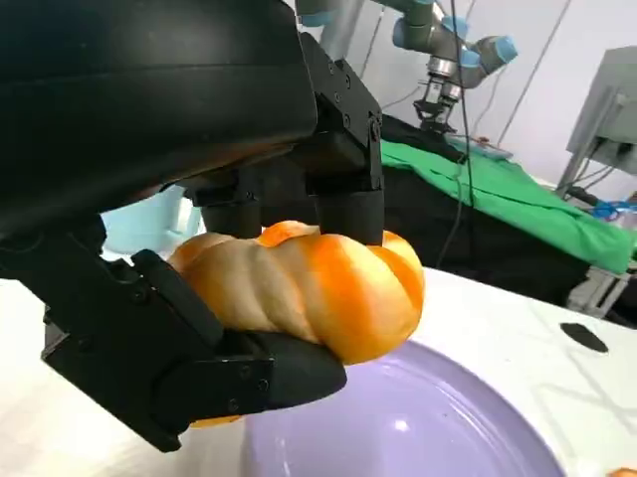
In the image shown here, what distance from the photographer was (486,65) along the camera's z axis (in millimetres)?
1231

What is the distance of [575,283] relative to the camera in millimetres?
763

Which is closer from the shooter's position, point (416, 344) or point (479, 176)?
point (416, 344)

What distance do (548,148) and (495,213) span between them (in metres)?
1.537

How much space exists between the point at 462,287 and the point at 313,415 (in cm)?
35.6

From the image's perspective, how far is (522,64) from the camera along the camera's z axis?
6.075ft

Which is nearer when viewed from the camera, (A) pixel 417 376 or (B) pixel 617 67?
(A) pixel 417 376

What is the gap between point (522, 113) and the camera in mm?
1934

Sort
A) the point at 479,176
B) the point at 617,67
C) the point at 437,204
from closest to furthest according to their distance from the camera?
1. the point at 437,204
2. the point at 479,176
3. the point at 617,67

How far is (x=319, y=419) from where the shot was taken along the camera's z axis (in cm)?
24.9

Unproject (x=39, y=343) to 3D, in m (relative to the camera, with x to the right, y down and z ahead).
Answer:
(-0.177, 0.065, 0.241)

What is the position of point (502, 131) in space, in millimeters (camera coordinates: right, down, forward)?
(904, -553, 1976)

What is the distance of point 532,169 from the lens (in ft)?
6.599

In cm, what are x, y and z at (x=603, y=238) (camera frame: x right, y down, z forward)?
(52.3, -0.4, 72.4)

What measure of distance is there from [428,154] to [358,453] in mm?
799

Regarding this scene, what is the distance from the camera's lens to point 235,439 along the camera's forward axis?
22.3cm

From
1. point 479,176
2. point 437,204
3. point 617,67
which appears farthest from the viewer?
point 617,67

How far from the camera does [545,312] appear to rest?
0.555m

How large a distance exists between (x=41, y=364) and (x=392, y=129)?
0.986 metres

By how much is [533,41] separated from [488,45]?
2.663 feet

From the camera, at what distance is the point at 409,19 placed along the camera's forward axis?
40.46 inches

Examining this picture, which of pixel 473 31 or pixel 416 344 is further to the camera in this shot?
pixel 473 31

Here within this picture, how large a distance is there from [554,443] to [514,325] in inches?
7.69
